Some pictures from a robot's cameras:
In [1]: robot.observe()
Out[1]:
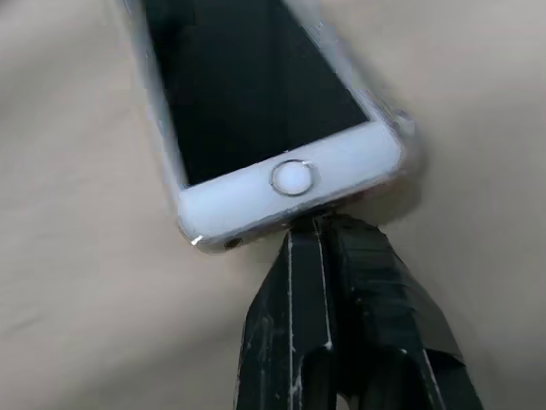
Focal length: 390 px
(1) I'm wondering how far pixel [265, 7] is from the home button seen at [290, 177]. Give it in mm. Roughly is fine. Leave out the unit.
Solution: 62
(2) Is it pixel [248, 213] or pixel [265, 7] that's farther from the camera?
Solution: pixel [265, 7]
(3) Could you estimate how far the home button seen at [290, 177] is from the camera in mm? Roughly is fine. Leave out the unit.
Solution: 94
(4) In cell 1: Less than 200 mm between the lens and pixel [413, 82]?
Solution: yes
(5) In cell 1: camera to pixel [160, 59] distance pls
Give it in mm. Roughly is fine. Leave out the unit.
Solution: 115
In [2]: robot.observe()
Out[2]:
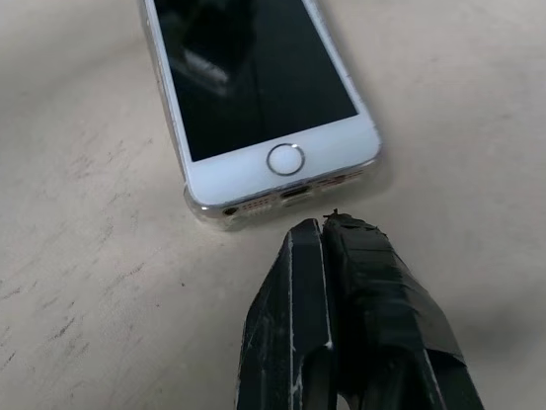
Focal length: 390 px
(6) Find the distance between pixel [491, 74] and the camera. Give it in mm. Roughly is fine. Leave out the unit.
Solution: 131
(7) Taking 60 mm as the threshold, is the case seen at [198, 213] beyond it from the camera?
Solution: yes
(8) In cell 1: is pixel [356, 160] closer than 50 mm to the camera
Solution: no
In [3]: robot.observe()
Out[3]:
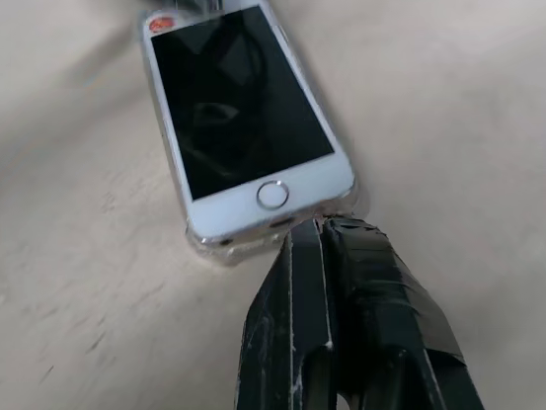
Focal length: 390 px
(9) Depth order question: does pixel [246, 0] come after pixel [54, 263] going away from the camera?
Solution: yes
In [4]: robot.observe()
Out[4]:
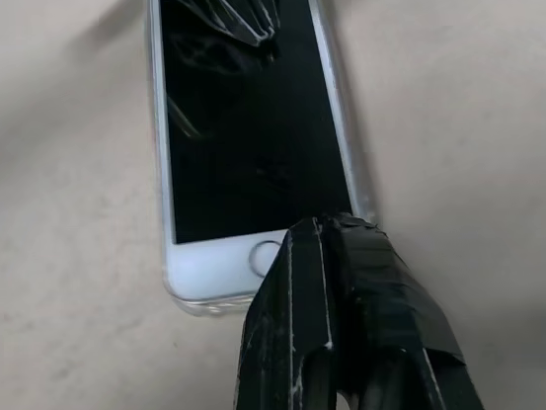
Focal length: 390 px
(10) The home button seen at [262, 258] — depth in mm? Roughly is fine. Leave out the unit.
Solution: 98
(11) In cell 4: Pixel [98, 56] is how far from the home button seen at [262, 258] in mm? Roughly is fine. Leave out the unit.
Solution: 92
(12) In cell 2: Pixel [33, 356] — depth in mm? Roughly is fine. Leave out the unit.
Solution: 107
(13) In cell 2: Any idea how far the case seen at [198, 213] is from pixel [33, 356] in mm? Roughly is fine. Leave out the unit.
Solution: 59
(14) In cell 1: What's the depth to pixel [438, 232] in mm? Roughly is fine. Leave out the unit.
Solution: 96
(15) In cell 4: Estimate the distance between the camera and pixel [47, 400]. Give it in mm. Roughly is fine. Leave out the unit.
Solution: 107
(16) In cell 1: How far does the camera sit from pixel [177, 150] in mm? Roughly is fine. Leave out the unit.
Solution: 100
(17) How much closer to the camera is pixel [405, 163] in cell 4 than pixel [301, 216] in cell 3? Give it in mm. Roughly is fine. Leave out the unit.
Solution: 23
